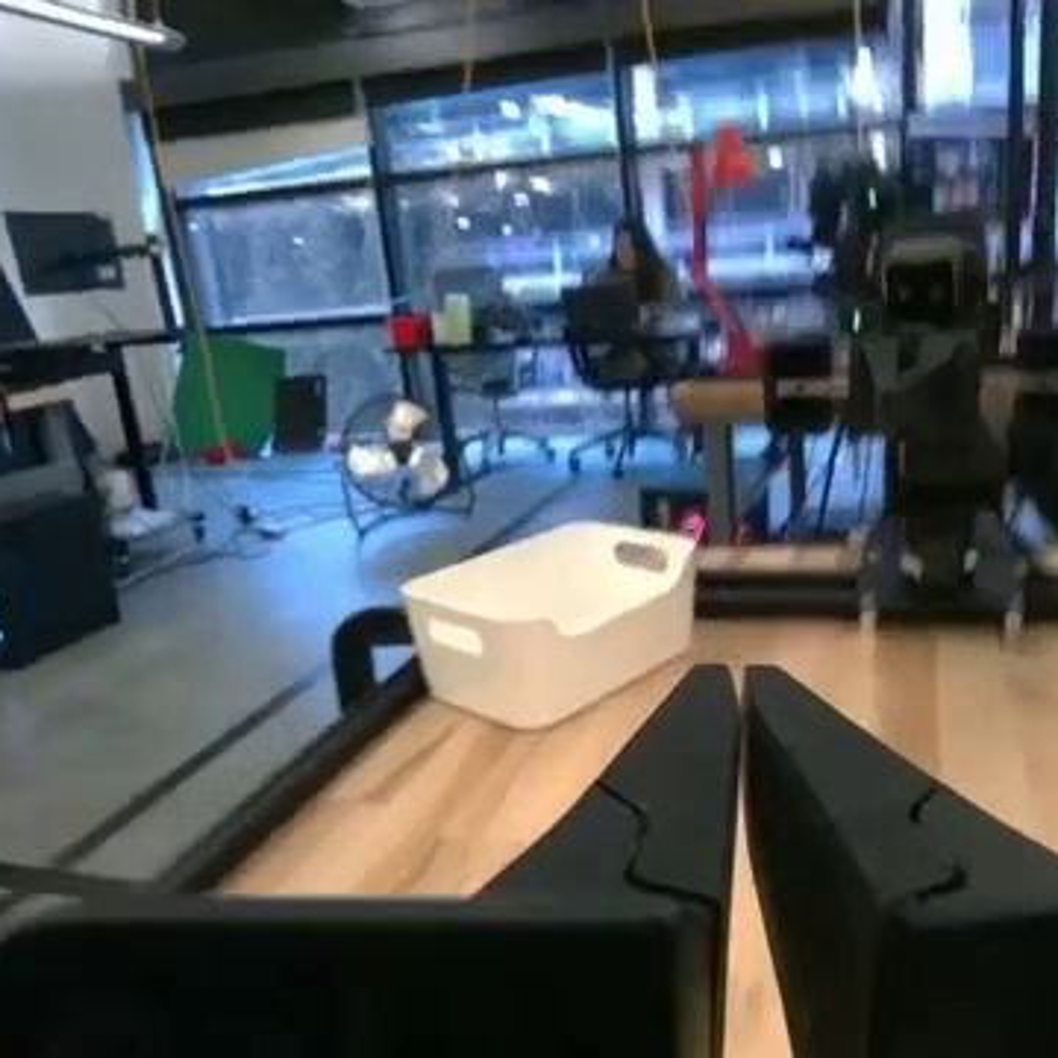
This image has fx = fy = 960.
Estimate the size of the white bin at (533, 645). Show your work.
True size ≈ 20.7 cm
Opposite edges: (427, 672), (695, 576)
Size in pixels = sqrt((695 - 427)^2 + (672 - 576)^2) = 285 px
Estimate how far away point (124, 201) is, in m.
4.952
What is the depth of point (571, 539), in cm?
79.0
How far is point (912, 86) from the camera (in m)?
4.065
